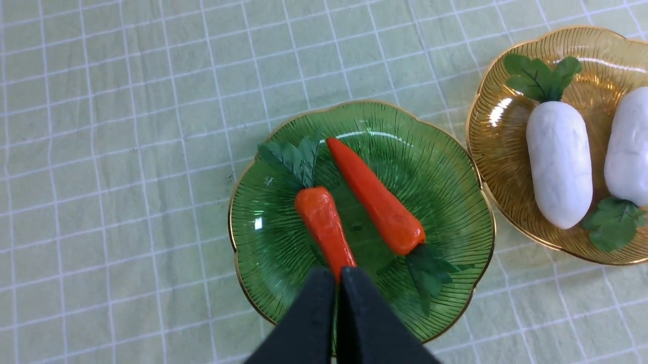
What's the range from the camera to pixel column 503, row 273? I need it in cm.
44.5
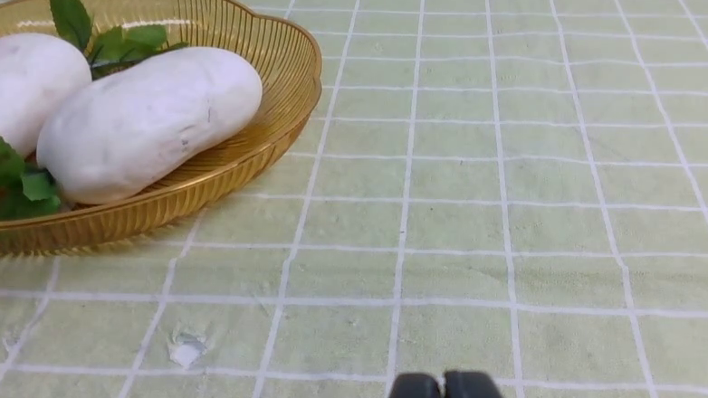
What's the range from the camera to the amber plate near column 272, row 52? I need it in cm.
48.1
